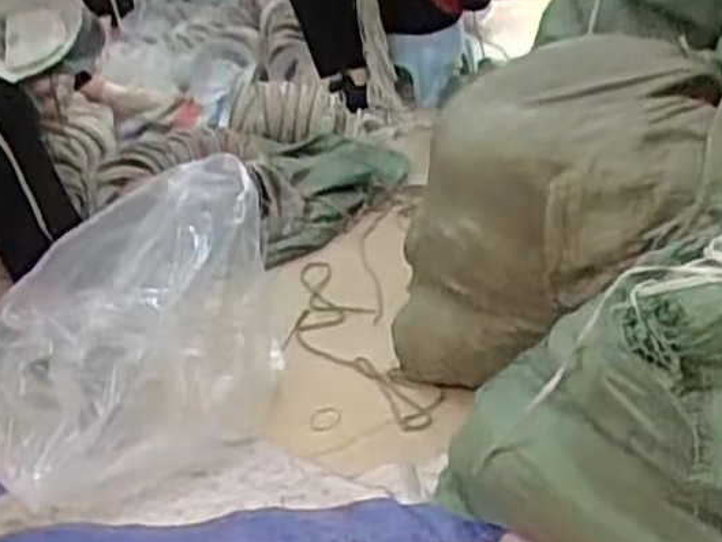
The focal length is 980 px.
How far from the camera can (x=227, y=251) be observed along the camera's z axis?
4.330 ft

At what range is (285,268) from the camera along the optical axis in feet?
5.751

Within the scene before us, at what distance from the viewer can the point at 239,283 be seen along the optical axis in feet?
4.863

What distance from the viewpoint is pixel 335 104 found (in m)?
2.279

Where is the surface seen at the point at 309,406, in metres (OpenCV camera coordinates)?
(-0.073, 0.189, 1.374)

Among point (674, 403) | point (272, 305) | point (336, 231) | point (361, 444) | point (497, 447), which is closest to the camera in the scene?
point (674, 403)

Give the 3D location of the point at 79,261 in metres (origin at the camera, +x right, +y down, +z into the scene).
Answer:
(-0.361, -0.012, 1.262)

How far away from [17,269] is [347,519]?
0.692 metres

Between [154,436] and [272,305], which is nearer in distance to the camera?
[154,436]

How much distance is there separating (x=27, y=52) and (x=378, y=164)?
816 millimetres

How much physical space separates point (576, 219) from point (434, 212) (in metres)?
0.241

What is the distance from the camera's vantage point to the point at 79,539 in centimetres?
117.2

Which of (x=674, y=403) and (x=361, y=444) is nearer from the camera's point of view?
(x=674, y=403)

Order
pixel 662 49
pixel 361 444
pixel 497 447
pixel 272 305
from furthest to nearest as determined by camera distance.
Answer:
pixel 272 305 → pixel 361 444 → pixel 662 49 → pixel 497 447

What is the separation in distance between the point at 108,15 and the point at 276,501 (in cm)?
186.4

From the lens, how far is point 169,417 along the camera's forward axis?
1.249 metres

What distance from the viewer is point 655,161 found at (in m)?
1.118

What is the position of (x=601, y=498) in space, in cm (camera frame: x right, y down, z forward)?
(23.5, 22.3, 96.1)

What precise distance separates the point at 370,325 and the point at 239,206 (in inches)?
15.07

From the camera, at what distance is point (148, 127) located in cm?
230.7

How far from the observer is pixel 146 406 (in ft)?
4.040

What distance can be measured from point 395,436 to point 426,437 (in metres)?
0.045

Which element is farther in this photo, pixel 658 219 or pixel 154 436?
pixel 154 436
